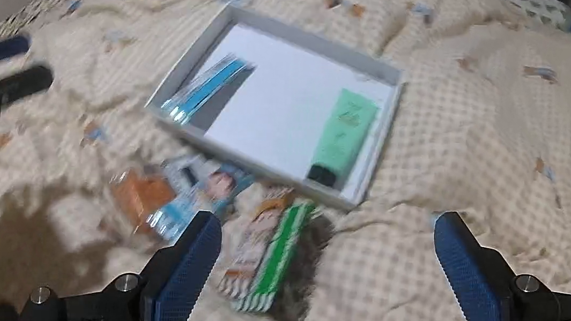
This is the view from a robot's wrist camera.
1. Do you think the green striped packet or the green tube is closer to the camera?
green striped packet
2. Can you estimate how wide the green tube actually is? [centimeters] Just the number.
4.9
